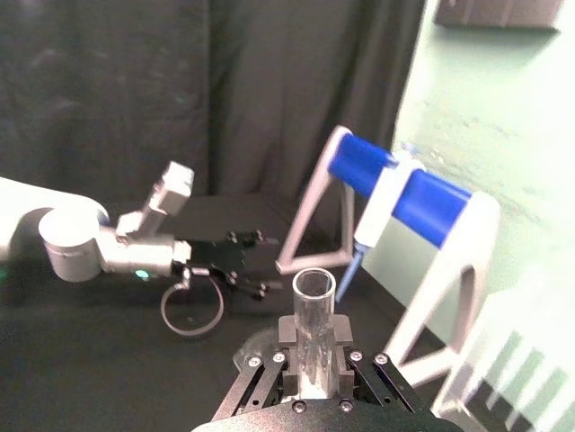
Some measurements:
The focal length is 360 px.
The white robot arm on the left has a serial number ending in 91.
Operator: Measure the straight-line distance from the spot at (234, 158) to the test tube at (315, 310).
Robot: 0.806 m.
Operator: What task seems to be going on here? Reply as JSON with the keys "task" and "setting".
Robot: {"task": "handling a clear tube with a robot gripper, possibly for a lab procedure", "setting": "a dark work surface with a second robot arm and a stand holding a tool"}
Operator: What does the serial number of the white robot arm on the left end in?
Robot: It ends in 91.
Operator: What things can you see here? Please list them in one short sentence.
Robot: I can see a white robot arm with a dark gripper, a clear glass tube held in another gripper, a white stand with a blue bar, a white and blue tool hanging on it, and a dark curtain.
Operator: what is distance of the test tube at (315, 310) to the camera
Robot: 0.132 m.
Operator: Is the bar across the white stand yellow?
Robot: No, the bar isn't yellow; it is blue.
